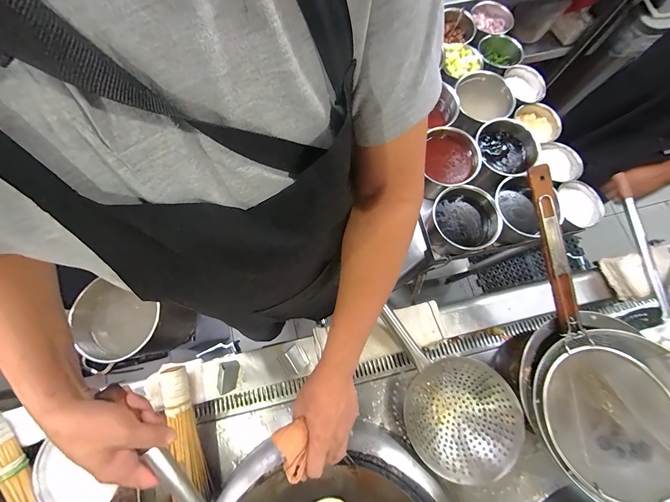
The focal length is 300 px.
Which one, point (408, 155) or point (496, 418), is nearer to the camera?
point (408, 155)

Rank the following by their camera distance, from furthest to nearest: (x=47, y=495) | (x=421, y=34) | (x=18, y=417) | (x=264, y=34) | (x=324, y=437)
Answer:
(x=18, y=417)
(x=47, y=495)
(x=324, y=437)
(x=421, y=34)
(x=264, y=34)

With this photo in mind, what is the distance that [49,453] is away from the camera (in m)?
0.564

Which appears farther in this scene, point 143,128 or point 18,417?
point 18,417

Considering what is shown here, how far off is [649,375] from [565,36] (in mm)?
1229

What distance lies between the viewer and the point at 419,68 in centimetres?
22.6

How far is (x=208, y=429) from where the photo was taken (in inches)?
26.88

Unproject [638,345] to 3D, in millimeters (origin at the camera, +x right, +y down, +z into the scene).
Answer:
(569, 178, 556)

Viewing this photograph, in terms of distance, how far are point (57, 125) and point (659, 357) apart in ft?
2.892

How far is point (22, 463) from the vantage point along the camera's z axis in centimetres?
60.1

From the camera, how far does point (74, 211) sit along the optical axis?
188 mm

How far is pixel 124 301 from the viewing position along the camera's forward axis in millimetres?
874

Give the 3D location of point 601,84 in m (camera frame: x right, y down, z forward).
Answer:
(1.213, -0.758, 1.352)

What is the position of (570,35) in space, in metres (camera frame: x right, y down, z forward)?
(0.909, -0.833, 1.145)

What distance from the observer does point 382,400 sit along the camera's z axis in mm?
696

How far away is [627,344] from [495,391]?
0.829ft

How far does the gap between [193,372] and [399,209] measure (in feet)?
1.932

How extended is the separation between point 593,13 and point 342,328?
1454mm

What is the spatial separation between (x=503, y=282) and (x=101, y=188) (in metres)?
1.596

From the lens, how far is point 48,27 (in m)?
0.116

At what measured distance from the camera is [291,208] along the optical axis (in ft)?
0.766

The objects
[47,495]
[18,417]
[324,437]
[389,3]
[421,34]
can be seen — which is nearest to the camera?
[389,3]

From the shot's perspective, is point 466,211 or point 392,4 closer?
point 392,4
